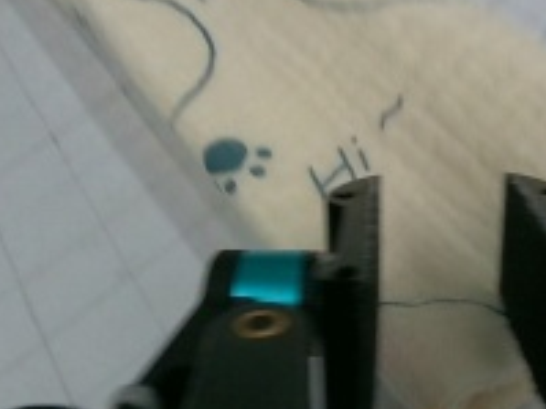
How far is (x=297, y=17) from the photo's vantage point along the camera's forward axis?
0.481 ft

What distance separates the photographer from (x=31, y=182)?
0.18 metres

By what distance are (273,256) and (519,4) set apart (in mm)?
113

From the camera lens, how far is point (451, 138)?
10.8 centimetres

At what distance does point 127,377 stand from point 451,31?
0.10 meters

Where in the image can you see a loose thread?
(437, 300)

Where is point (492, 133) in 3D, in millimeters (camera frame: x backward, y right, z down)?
(-103, 40, -13)

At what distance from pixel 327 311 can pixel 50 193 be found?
4.78 inches

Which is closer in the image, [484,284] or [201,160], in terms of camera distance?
[484,284]

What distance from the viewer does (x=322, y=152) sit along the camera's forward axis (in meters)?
0.12

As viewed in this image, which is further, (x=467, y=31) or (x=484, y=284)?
(x=467, y=31)

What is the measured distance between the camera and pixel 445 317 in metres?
0.09

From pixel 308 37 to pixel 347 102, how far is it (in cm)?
2.5

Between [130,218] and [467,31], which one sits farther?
[130,218]

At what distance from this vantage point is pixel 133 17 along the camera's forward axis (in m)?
0.18

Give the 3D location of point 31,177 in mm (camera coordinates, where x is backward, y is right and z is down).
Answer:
(-178, -65, -8)

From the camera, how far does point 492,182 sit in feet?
0.33

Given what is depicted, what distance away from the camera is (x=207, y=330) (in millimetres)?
68
